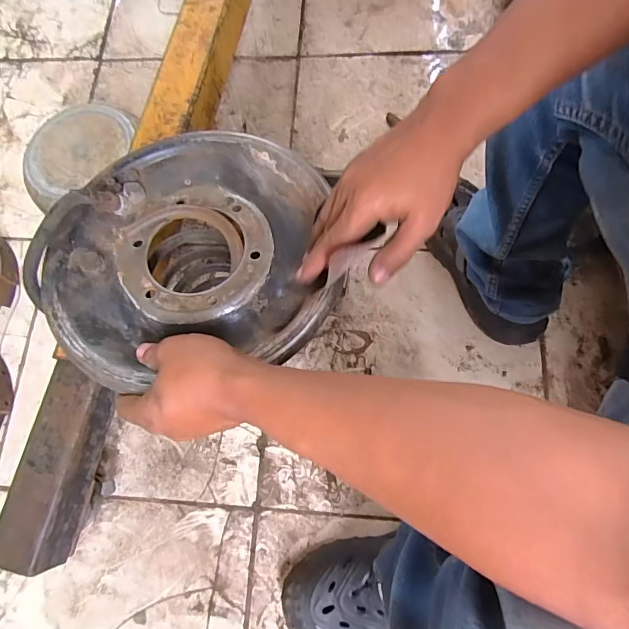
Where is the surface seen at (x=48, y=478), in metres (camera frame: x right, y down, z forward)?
(-0.293, 0.181, 0.470)

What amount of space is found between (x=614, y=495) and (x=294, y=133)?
748 millimetres

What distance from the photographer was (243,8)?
689 mm

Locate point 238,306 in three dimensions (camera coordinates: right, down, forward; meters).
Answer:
(-0.066, -0.007, 0.368)

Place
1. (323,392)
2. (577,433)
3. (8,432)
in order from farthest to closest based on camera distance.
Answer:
(8,432) > (323,392) > (577,433)

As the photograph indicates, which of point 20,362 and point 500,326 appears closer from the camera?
point 500,326

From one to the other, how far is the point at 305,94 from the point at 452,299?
1.541 feet

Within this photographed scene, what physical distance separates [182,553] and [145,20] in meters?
0.971

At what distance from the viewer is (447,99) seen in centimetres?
28.3

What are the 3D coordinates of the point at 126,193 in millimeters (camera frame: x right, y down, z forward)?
(-180, -116, 409)

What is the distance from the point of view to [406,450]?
0.665 ft

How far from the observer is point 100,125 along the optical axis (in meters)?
0.645

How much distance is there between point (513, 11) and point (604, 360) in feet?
1.725

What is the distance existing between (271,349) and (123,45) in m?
0.832

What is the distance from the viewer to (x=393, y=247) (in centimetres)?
32.0

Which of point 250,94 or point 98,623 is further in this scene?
point 250,94

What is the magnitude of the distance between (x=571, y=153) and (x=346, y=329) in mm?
369

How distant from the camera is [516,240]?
48.5cm

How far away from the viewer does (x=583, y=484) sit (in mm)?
167

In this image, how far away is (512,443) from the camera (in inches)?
7.40

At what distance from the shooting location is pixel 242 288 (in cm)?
37.2

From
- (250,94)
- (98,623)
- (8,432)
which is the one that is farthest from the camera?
(250,94)

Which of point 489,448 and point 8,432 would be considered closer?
point 489,448
